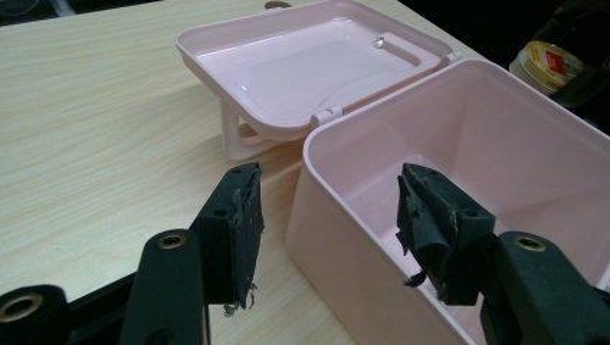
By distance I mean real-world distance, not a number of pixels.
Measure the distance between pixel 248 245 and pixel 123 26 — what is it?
0.461m

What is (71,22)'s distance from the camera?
407mm

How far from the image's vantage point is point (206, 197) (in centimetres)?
29.0

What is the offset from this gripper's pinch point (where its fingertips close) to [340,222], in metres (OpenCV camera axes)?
(0.009, 0.019, 0.055)

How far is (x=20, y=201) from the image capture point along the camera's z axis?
25.8cm

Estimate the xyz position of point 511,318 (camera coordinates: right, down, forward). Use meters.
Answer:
(0.044, 0.031, 0.066)

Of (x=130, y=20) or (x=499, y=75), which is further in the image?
(x=130, y=20)

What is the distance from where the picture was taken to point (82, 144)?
30.0 centimetres

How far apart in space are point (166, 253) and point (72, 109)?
343 mm

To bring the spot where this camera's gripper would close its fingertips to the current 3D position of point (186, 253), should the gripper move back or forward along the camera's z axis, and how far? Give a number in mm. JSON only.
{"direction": "back", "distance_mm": 47}

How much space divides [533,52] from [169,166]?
1.213 feet

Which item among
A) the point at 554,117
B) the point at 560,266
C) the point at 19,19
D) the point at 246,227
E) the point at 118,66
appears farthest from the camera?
the point at 19,19

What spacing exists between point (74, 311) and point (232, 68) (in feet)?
0.798

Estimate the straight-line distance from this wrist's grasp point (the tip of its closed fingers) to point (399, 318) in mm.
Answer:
95

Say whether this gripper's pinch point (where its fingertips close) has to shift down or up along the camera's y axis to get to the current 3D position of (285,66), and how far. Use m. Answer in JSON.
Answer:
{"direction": "up", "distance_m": 0.104}

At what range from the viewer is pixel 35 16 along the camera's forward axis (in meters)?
1.348

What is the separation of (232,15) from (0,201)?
0.380 metres

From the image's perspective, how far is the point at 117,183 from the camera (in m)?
0.283

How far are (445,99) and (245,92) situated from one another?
0.600 feet

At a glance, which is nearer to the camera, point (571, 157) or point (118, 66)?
point (571, 157)

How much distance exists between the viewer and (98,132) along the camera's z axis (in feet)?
1.023

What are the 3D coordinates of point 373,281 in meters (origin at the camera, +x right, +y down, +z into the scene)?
(0.037, 0.059, 0.169)

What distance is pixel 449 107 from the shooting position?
0.983 ft

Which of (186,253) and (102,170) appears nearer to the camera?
(186,253)

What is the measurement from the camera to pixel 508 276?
0.063 metres

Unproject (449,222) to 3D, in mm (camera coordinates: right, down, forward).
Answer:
(37, 13, 79)

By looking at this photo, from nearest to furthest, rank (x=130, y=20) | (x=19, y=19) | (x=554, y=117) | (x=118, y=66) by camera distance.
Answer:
(x=554, y=117)
(x=118, y=66)
(x=130, y=20)
(x=19, y=19)
